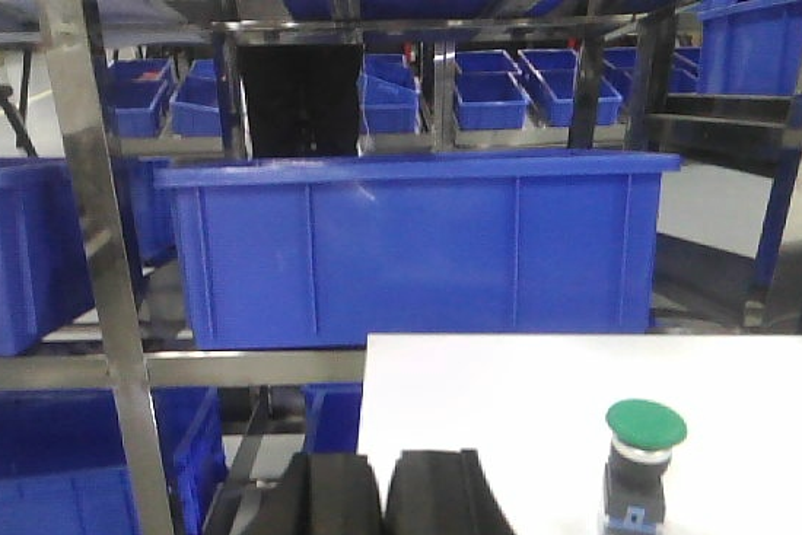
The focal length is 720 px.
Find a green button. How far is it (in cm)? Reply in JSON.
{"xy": [648, 426], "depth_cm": 34.7}
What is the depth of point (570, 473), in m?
0.42
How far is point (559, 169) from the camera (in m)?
0.63
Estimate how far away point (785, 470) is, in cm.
42.1
